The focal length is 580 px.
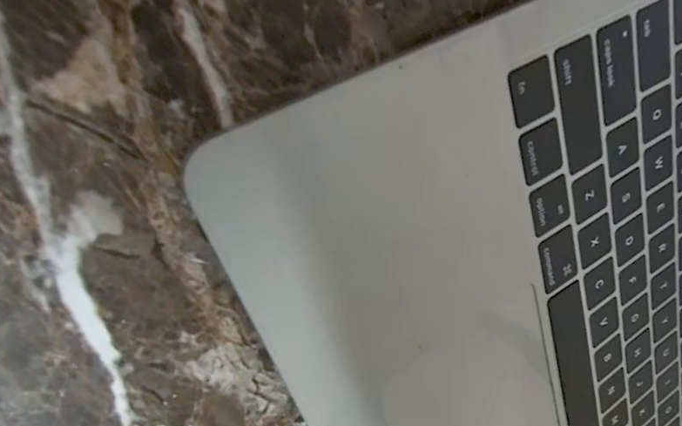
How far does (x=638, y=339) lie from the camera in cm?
23.3

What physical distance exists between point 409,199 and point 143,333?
0.075 meters

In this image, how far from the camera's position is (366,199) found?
16.3 centimetres

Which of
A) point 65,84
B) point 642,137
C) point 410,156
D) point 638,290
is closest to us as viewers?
point 65,84

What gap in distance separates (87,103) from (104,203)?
21mm

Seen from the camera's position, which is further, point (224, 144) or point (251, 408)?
point (251, 408)

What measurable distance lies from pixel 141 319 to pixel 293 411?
0.052 meters

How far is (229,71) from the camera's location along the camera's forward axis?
0.496 feet

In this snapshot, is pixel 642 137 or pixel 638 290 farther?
pixel 638 290

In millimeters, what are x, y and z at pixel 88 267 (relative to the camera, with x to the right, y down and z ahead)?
(-55, 13, 152)

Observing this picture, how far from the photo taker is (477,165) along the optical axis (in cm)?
17.6

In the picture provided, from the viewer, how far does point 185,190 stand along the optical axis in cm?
14.4

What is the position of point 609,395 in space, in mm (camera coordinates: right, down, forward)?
(119, 76, 236)

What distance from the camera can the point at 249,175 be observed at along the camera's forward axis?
0.148 meters

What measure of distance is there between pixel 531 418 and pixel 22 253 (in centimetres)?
17.2

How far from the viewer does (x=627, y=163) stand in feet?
0.660

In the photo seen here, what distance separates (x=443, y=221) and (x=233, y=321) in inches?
2.54

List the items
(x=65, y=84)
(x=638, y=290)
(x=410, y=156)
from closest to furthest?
1. (x=65, y=84)
2. (x=410, y=156)
3. (x=638, y=290)

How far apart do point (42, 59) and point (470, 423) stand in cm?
15.9

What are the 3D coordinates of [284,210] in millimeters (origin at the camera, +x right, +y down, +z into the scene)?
(-12, 0, 154)

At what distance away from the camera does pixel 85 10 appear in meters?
0.139

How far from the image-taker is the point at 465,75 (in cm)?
16.5
